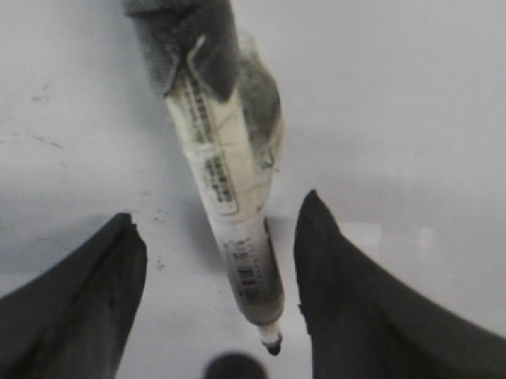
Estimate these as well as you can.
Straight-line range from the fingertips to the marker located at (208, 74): 56 mm.
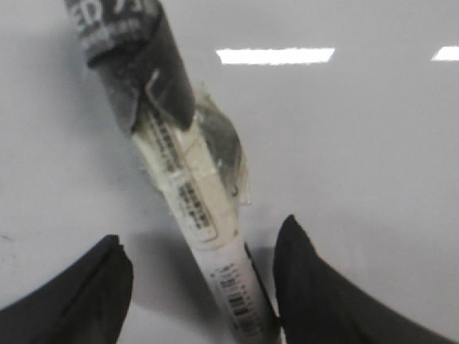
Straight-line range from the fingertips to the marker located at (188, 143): 46 mm.
